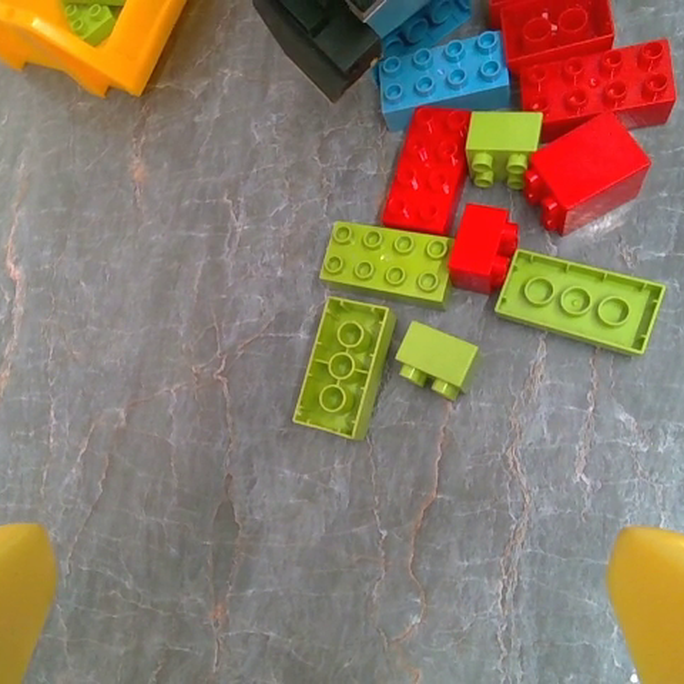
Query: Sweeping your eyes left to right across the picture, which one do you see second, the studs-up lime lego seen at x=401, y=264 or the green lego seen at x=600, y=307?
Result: the green lego
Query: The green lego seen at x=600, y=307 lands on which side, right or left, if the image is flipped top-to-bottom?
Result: right
